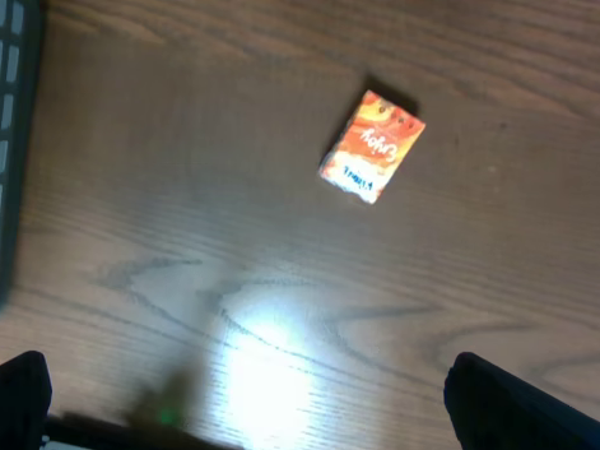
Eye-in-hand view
1. Teleop check — nudging the hand 40cm forward, would it still be short of the orange box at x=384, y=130? Reply YES or NO.
NO
2. To point the jaws dead-on at the orange box, how much should they move horizontally and vertically in the gripper frame? Give it in cm.
10.5cm to the right; 0.1cm up
